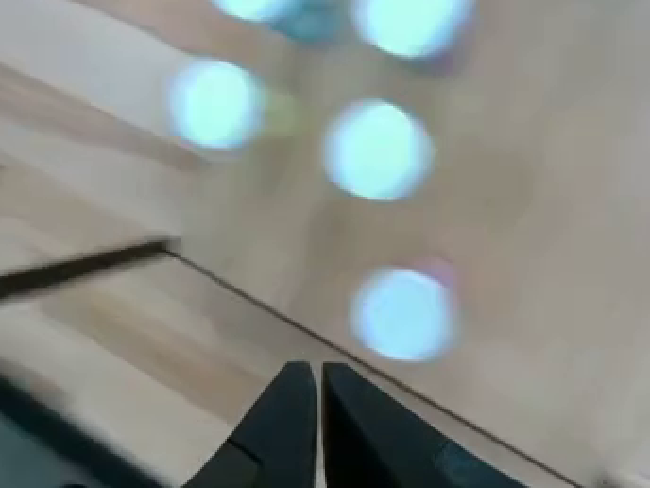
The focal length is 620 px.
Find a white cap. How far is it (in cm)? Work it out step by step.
Pixel: (216, 99)
Endpoints: (207, 148), (224, 63)
Apparent span = sqrt((224 - 207)^2 + (148 - 63)^2) = 87 px
Physical span ≈ 2.6 cm
Distance = focal length * physical span / apparent span = 620 * 2.6 / 87 = 18.5 cm
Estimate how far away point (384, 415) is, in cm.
8.3
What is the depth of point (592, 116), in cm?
20.7
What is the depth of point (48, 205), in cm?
35.1
